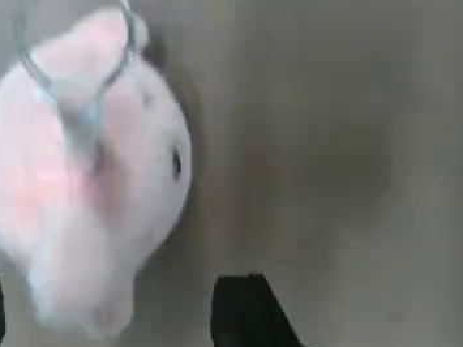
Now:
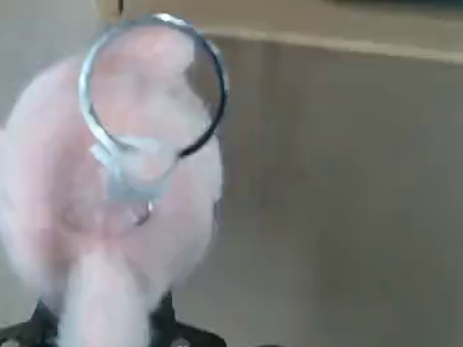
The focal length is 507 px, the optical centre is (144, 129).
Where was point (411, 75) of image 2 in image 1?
out of view
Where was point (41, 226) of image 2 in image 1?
moved
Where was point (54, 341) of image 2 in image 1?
on the gripper
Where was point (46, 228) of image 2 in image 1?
moved
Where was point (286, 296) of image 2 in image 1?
out of view
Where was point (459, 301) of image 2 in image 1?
out of view
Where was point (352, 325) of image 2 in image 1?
out of view
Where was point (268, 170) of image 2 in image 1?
out of view
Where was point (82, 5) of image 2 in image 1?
out of view
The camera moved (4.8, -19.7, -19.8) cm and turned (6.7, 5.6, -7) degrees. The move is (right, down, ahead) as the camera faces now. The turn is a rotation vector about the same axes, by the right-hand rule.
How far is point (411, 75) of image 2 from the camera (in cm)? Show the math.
Same point in image 1: out of view, so can't triangulate
Depth by eye ≈ 41.1 cm
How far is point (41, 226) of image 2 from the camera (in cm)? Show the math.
Same point in image 1: it moved, so can't triangulate
Depth by eye ≈ 12.9 cm
